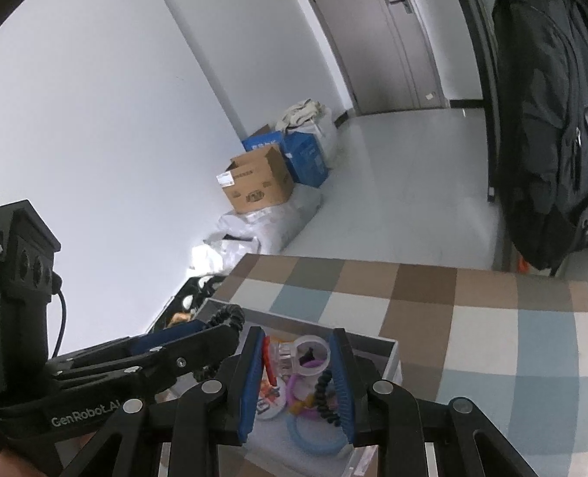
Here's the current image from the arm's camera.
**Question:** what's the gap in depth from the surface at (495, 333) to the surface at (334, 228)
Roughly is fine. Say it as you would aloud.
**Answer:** nine hundred twenty-three millimetres

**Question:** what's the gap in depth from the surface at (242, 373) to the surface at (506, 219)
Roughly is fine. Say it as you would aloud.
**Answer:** three hundred two millimetres

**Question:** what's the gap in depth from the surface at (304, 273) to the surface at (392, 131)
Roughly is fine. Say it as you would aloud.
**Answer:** one thousand four hundred twenty millimetres

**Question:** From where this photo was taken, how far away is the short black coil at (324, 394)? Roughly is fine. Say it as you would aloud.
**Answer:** one hundred sixty-six millimetres

